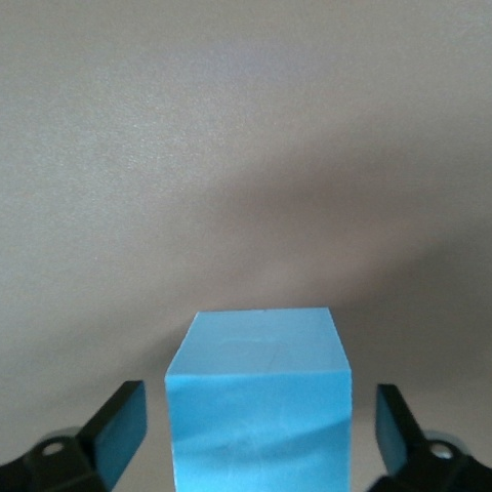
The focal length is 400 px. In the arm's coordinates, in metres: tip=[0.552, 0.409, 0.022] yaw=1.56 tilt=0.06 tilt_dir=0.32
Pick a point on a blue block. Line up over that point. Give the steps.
Blue block: at (259, 379)
Spot straight below the gripper: (264, 391)
Error right in the picture ≈ 0.000 m
Error up in the picture ≈ 0.024 m
Picture right, in the arm's axes = (cos(yaw), sin(yaw)) = (cos(1.56), sin(1.56)) = (0.011, 1.000)
Picture up, in the arm's axes = (-sin(yaw), cos(yaw)) = (-1.000, 0.011)
Move = error right × picture right + error up × picture up = 0.000 × (0.011, 1.000) + 0.024 × (-1.000, 0.011) = (-0.024, 0.000) m
Target = tip + move = (0.552, 0.409) + (-0.024, 0.000) = (0.528, 0.409) m
Length of the move = √((-0.024)² + 0.000²) = 0.024 m
Lined up before moving (within 0.02 m)? 0.024 ≥ 0.02, so no
